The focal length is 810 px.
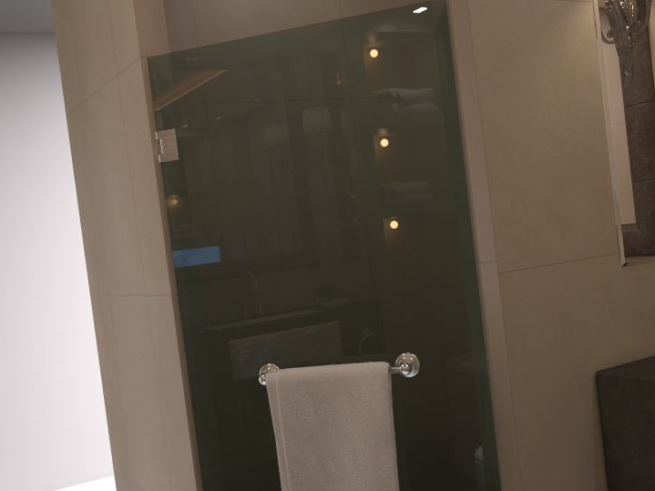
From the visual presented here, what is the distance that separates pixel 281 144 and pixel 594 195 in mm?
3630

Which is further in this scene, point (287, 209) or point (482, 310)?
point (287, 209)

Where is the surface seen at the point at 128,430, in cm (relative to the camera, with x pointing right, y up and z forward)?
(-65, -61, 260)

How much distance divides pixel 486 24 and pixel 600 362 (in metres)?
0.88

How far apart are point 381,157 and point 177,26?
271cm

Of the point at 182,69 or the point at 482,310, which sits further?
the point at 182,69

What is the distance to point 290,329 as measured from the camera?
17.4 feet

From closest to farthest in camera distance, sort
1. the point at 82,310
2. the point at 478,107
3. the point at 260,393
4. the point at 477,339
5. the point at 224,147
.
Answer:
1. the point at 478,107
2. the point at 477,339
3. the point at 82,310
4. the point at 260,393
5. the point at 224,147

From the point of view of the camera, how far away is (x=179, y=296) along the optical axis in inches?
201

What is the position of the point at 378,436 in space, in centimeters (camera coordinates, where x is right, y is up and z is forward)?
(12, -45, 190)

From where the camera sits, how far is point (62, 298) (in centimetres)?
466

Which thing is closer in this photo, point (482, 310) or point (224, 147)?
point (482, 310)

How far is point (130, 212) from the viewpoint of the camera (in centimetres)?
233

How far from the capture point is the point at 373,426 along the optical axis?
190 cm

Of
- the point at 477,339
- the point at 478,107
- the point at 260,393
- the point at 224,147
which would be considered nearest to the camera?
the point at 478,107

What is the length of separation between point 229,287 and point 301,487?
3.50 metres

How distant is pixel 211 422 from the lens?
4.90 meters

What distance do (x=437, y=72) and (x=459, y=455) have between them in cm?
248

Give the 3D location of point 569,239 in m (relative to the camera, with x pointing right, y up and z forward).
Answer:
(0.59, 0.01, 2.02)

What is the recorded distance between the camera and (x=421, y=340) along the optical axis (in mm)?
5138

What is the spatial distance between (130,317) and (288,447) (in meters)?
0.74

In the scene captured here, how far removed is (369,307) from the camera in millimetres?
5244

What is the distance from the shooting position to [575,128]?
2051mm
